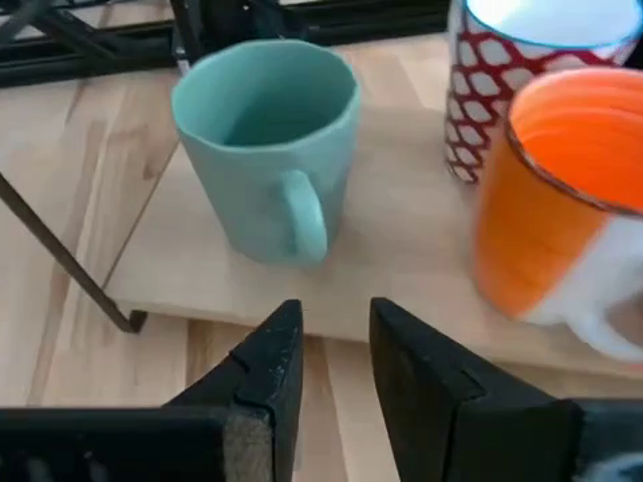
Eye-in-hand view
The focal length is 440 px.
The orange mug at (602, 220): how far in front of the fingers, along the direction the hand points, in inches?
That'd be 1.8 in.
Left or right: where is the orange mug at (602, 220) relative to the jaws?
Right!
